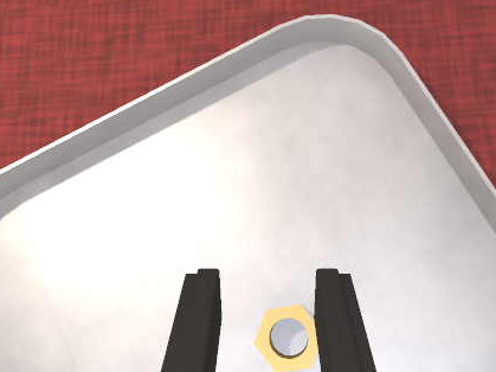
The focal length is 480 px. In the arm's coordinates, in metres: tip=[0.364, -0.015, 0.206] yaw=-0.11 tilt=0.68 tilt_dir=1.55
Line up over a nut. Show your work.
Nut: pixel (287, 360)
Where the gripper would land, going straight down: (283, 298)
Offset right in the image ~ 0.002 m
Offset up in the image ~ -0.031 m
Image right, in the arm's axes = (cos(yaw), sin(yaw)) = (cos(-0.11), sin(-0.11)) = (0.994, -0.110)
Image up, in the arm's axes = (-sin(yaw), cos(yaw)) = (0.110, 0.994)
Move = offset right * image right + offset up * image up = 0.002 * (0.994, -0.110) + (-0.031) * (0.110, 0.994) = (-0.001, -0.031) m
Goal = tip + move = (0.364, -0.015) + (-0.001, -0.031) = (0.363, -0.046) m
Distance to move = sqrt((-0.001)**2 + (-0.031)**2) = 0.031 m
Already lined up (within 0.02 m)? 0.031 >= 0.02, so no
